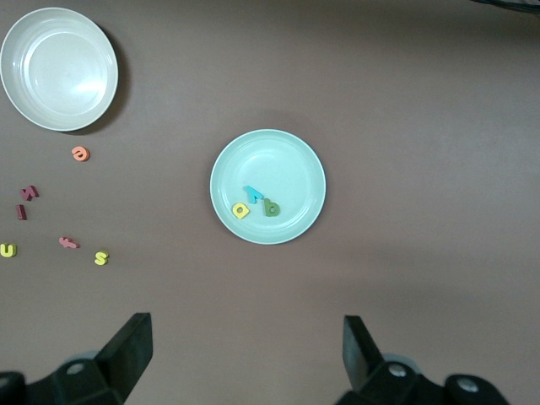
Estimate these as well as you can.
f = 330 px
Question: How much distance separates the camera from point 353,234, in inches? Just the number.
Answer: 23.3

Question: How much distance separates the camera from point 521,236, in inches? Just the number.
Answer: 23.0

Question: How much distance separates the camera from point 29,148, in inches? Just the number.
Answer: 23.2

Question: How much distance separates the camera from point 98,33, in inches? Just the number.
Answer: 21.4

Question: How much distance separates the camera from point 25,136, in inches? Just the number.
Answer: 23.1

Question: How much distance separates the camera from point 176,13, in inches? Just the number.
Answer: 21.8

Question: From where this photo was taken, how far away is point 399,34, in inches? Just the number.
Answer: 21.7

